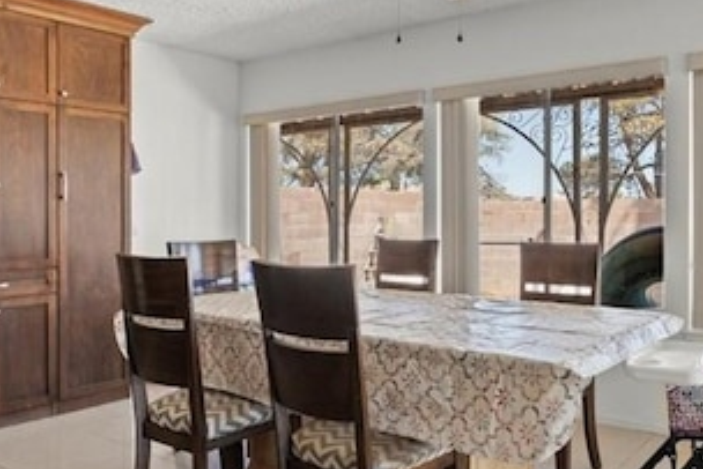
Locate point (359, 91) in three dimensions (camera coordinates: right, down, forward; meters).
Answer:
(0.09, -1.10, 5.06)

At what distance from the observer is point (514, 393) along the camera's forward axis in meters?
1.88

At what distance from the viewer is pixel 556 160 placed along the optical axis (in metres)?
4.08

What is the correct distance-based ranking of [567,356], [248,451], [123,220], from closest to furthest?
[567,356], [248,451], [123,220]

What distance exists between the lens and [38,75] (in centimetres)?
422

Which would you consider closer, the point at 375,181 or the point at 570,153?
the point at 570,153

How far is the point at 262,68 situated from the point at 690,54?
11.7 ft

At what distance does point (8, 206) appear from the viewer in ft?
13.5

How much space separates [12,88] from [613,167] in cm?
358

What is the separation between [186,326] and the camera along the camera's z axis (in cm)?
239

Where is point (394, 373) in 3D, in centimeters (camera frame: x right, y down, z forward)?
(15, 45, 216)

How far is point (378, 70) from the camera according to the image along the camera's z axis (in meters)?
4.93

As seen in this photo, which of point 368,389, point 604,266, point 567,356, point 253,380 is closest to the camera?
point 567,356

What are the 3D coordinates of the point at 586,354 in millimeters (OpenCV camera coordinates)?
(698, 353, 1896)

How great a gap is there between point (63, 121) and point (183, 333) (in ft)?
8.22

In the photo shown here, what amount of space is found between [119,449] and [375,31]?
10.5ft

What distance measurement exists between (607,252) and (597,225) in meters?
0.18

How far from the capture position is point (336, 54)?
522 cm

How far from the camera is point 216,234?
19.2 ft

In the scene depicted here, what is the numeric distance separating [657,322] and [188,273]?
1.75m

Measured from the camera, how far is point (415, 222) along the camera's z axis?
478 centimetres

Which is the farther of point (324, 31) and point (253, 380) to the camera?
point (324, 31)

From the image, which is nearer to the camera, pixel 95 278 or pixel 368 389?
pixel 368 389
